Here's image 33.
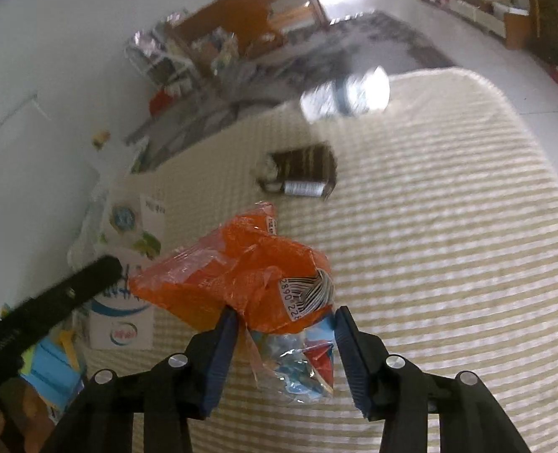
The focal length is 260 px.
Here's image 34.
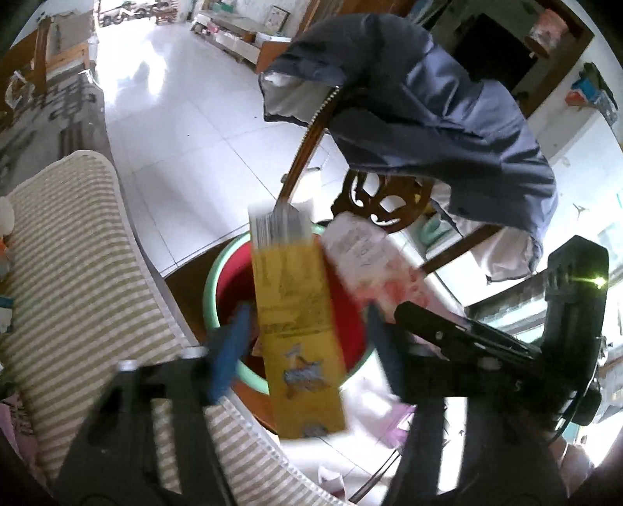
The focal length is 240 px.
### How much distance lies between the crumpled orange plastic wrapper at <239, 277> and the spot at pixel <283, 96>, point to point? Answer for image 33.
Just about 33.6 cm.

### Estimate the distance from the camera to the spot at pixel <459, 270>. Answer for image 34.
Close to 136.7 cm.

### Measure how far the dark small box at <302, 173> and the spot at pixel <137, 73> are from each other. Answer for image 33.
approx 111.7 cm

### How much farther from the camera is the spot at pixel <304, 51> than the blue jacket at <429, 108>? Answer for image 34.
Estimated 6.2 cm.

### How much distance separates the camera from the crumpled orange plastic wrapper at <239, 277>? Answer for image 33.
It's roughly 12.1 cm from the lens.

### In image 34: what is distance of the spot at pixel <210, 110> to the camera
Around 139.6 cm.

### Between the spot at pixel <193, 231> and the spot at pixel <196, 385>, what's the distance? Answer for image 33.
They're about 25.5 cm apart.

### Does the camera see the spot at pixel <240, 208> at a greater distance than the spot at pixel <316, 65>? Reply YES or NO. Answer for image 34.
YES.

